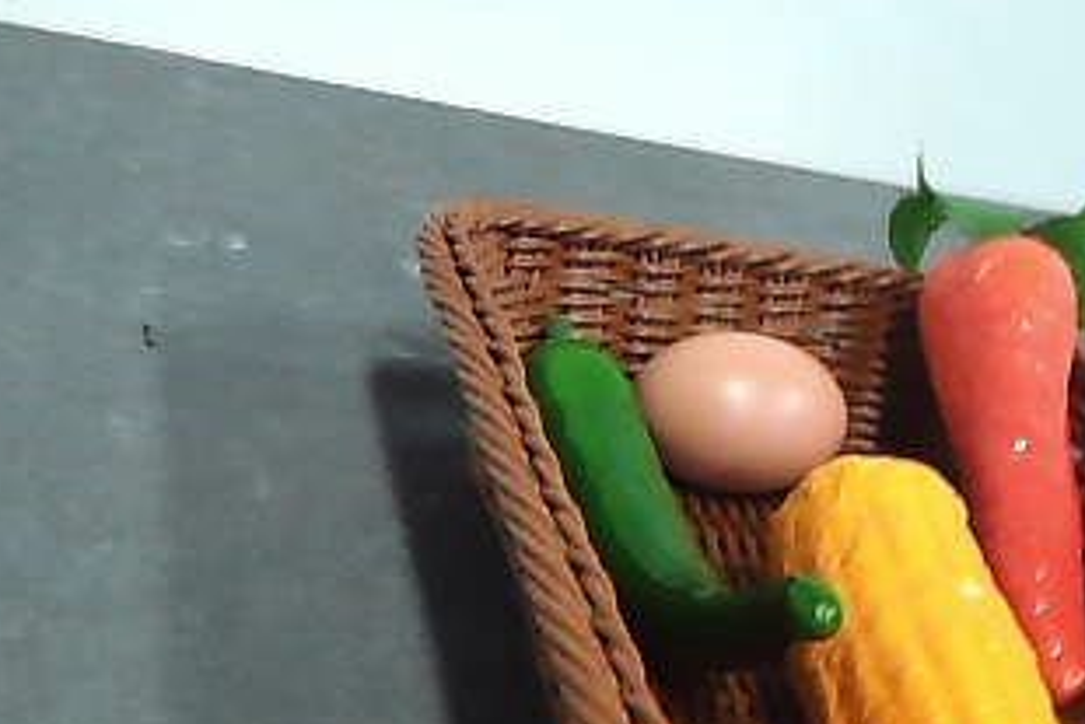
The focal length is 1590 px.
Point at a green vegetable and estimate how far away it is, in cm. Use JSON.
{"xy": [691, 617], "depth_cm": 33.8}
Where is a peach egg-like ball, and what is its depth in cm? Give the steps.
Pixel: (747, 410)
Edges: (742, 334), (742, 491)
Size in the image = 491 - 334 = 157 px
True size ≈ 4.3 cm
Depth = focal length × true size / size in the image = 1590 × 4.3 / 157 = 43.5 cm
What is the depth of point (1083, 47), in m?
0.78
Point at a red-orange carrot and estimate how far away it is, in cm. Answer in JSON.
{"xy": [1002, 295], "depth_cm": 43.3}
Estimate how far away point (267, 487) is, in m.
0.41
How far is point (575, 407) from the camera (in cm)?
39.9
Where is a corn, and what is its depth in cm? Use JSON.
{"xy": [925, 697], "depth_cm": 30.1}
